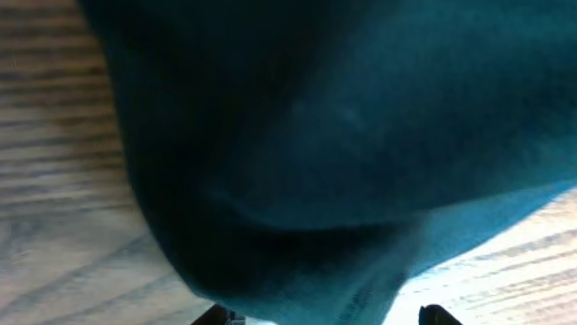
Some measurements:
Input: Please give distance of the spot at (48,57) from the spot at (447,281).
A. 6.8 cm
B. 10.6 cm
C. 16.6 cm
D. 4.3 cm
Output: B
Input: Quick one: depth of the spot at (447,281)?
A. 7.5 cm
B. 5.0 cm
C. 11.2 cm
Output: C
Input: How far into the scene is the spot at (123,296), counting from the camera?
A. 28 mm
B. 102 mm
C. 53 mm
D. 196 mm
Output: B
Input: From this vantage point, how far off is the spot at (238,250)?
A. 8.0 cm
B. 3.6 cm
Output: A
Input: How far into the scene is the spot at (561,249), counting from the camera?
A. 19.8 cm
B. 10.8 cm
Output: B
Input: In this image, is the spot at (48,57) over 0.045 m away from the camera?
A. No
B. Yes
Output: B
